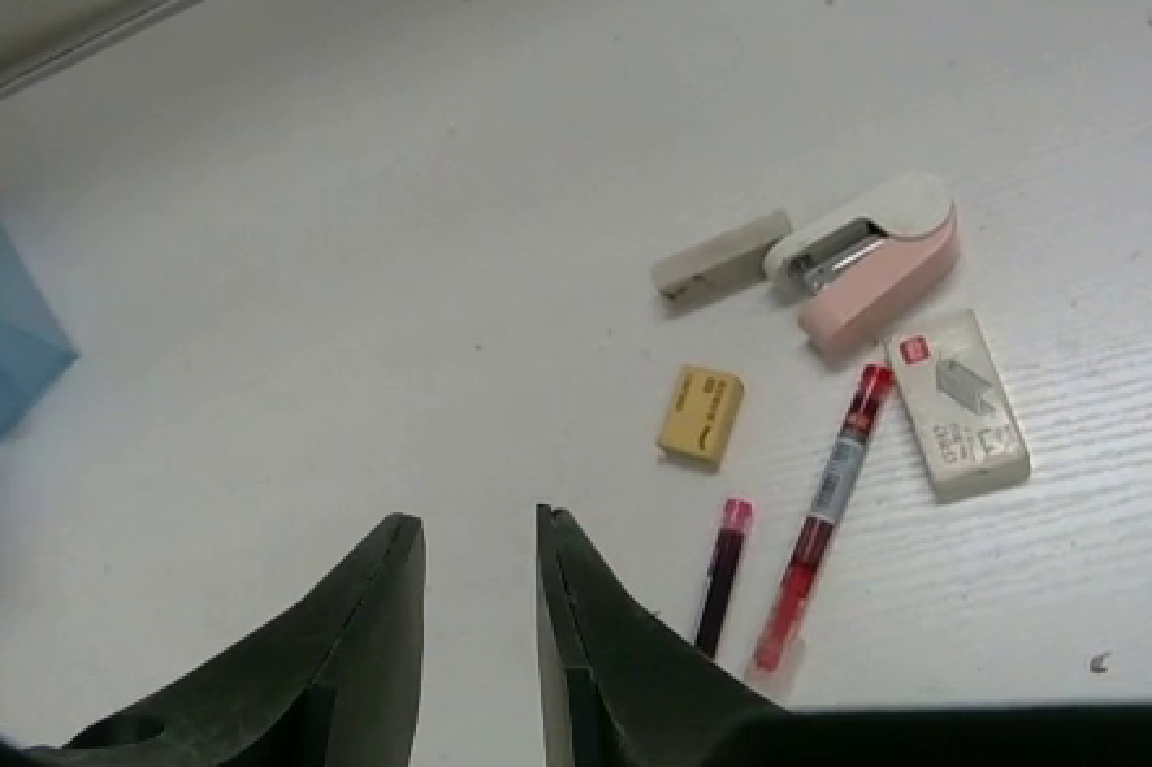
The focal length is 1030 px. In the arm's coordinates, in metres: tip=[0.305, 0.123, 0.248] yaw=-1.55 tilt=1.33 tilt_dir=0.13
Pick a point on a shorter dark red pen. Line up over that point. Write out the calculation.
Shorter dark red pen: at (724, 573)
Going straight down, the gripper lands at: (800, 718)
Error right in the image ≈ -0.018 m
Error up in the image ≈ 0.048 m
Image right, in the arm's axes = (cos(yaw), sin(yaw)) = (cos(-1.55), sin(-1.55)) = (0.021, -1.000)
Image up, in the arm's axes = (-sin(yaw), cos(yaw)) = (1.000, 0.021)
Move = error right × image right + error up × image up = -0.018 × (0.021, -1.000) + 0.048 × (1.000, 0.021) = (0.048, 0.019) m
Target = tip + move = (0.305, 0.123) + (0.048, 0.019) = (0.353, 0.142) m
Length of the move = √(0.048² + 0.019²) = 0.052 m
Already lined up (within 0.02 m)? 0.052 ≥ 0.02, so no
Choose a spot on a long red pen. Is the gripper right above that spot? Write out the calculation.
Long red pen: at (815, 523)
Going straight down, the gripper lands at: (800, 718)
Error right in the image ≈ 0.014 m
Error up in the image ≈ 0.061 m
Image right, in the arm's axes = (cos(yaw), sin(yaw)) = (cos(-1.55), sin(-1.55)) = (0.021, -1.000)
Image up, in the arm's axes = (-sin(yaw), cos(yaw)) = (1.000, 0.021)
Move = error right × image right + error up × image up = 0.014 × (0.021, -1.000) + 0.061 × (1.000, 0.021) = (0.061, -0.013) m
Target = tip + move = (0.305, 0.123) + (0.061, -0.013) = (0.366, 0.110) m
Length of the move = √(0.061² + (-0.013)²) = 0.062 m
Lined up (within 0.02 m)? 0.062 ≥ 0.02, so no
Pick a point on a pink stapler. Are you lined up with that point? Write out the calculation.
Pink stapler: at (880, 248)
Going straight down, the gripper lands at: (800, 718)
Error right in the image ≈ 0.052 m
Error up in the image ≈ 0.148 m
Image right, in the arm's axes = (cos(yaw), sin(yaw)) = (cos(-1.55), sin(-1.55)) = (0.021, -1.000)
Image up, in the arm's axes = (-sin(yaw), cos(yaw)) = (1.000, 0.021)
Move = error right × image right + error up × image up = 0.052 × (0.021, -1.000) + 0.148 × (1.000, 0.021) = (0.149, -0.049) m
Target = tip + move = (0.305, 0.123) + (0.149, -0.049) = (0.454, 0.074) m
Length of the move = √(0.149² + (-0.049)²) = 0.157 m
Lined up (within 0.02 m)? 0.157 ≥ 0.02, so no
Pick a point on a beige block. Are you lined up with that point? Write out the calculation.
Beige block: at (719, 261)
Going straight down, the gripper lands at: (800, 718)
Error right in the image ≈ -0.004 m
Error up in the image ≈ 0.160 m
Image right, in the arm's axes = (cos(yaw), sin(yaw)) = (cos(-1.55), sin(-1.55)) = (0.021, -1.000)
Image up, in the arm's axes = (-sin(yaw), cos(yaw)) = (1.000, 0.021)
Move = error right × image right + error up × image up = -0.004 × (0.021, -1.000) + 0.160 × (1.000, 0.021) = (0.160, 0.007) m
Target = tip + move = (0.305, 0.123) + (0.160, 0.007) = (0.465, 0.130) m
Length of the move = √(0.160² + 0.007²) = 0.160 m
Lined up (within 0.02 m)? 0.160 ≥ 0.02, so no
